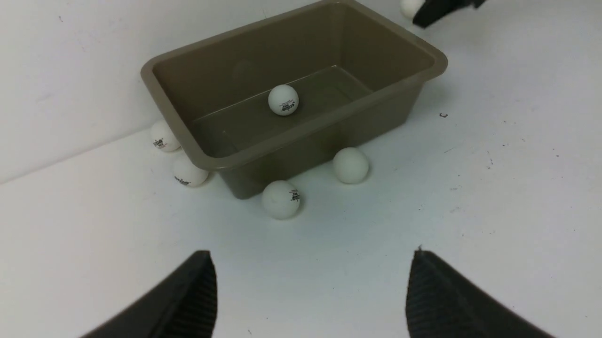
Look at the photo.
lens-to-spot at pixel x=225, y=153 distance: 535 mm
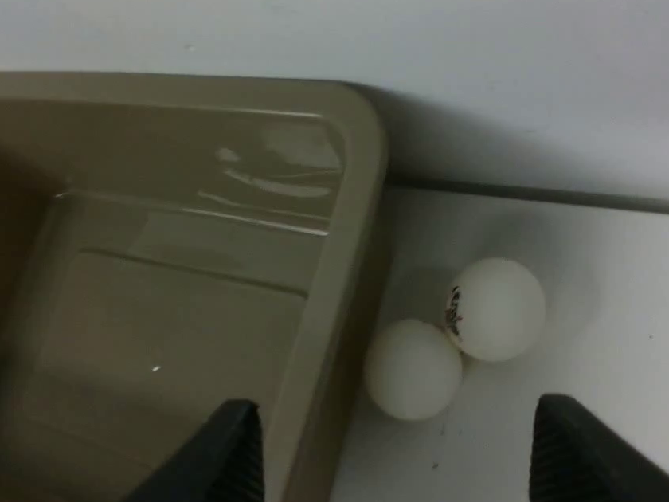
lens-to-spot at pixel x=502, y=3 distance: 205 mm
